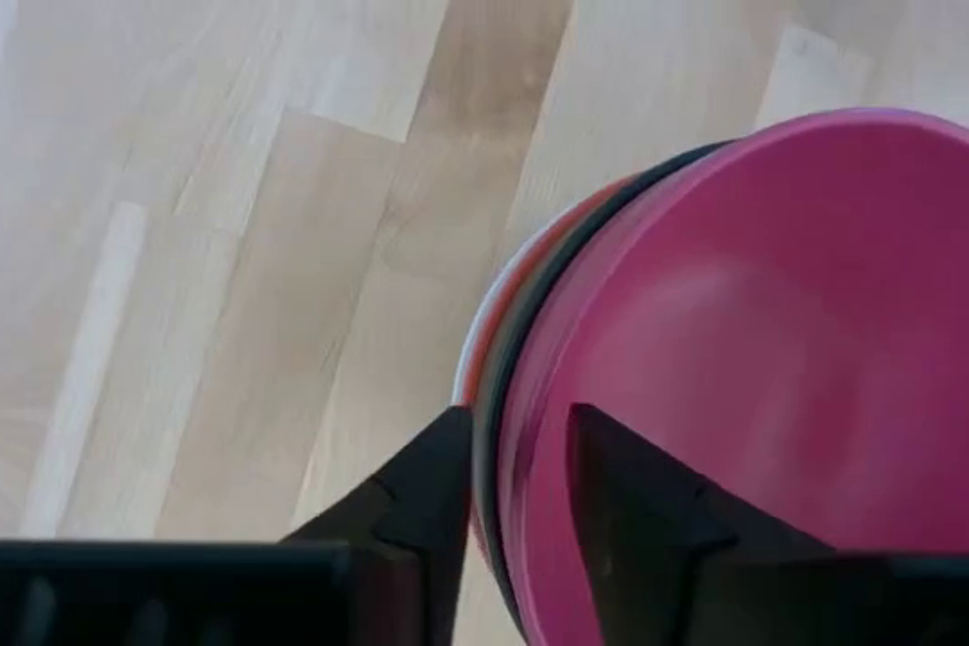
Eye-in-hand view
How far away is the pink bowl at <788, 316> from the hand's fingertips?
(a) 100 mm
(b) 14 mm
(c) 28 mm
(d) 53 mm
(a) 100 mm
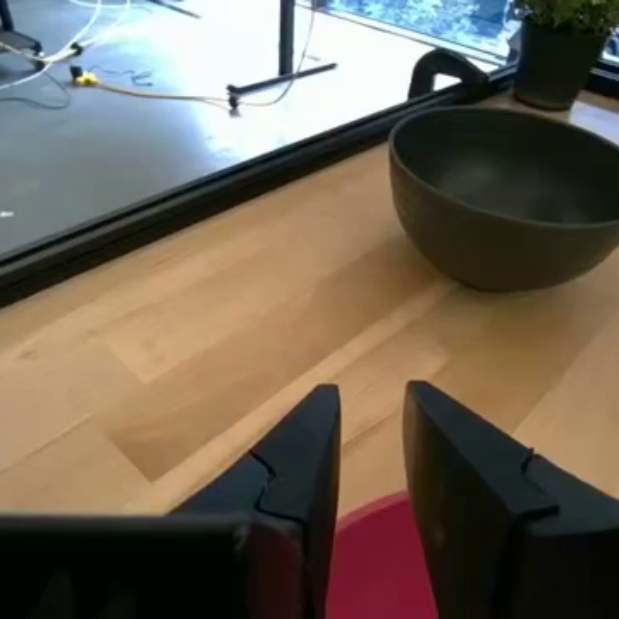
How far away is the black bowl at <523, 195> from the hand's fingertips?
(a) 504 mm
(b) 779 mm
(c) 1206 mm
(d) 325 mm
(d) 325 mm
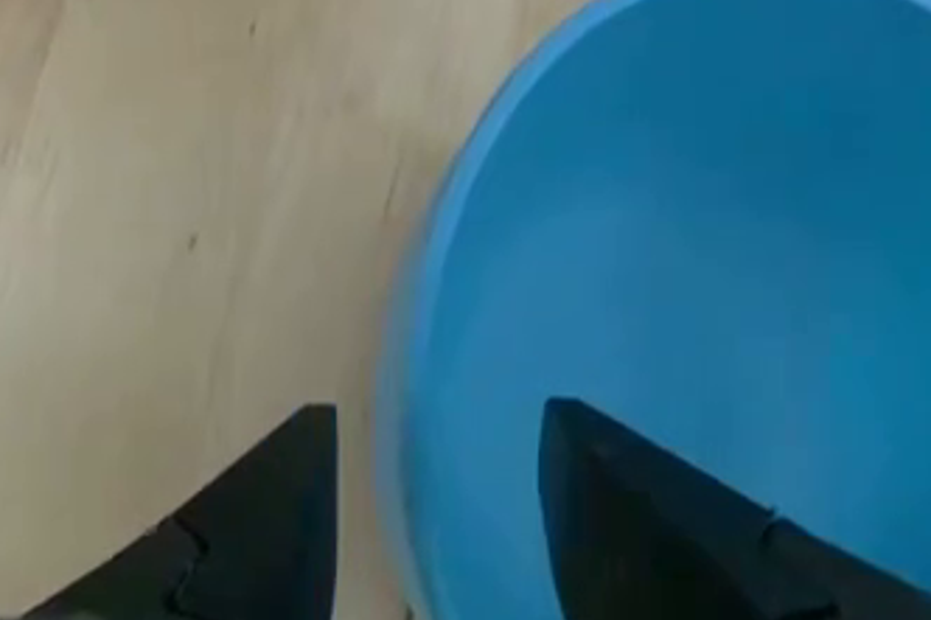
How far away is the blue bowl at <780, 234> from the hand's fingertips?
(a) 409 mm
(b) 135 mm
(c) 235 mm
(b) 135 mm
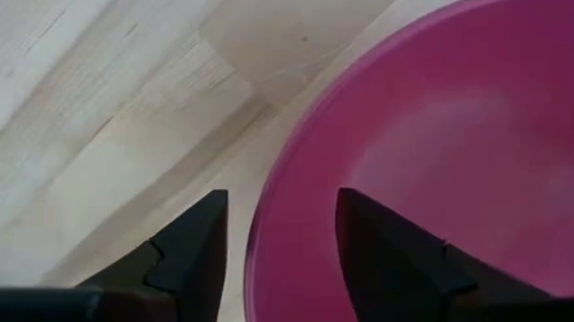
How far away is the pink bowl at <481, 124> from the hand's fingertips?
(a) 289 mm
(b) 527 mm
(c) 87 mm
(d) 158 mm
(c) 87 mm
